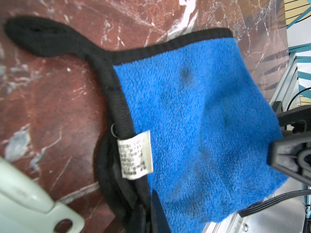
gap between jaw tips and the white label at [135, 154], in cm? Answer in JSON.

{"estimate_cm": 3.9}

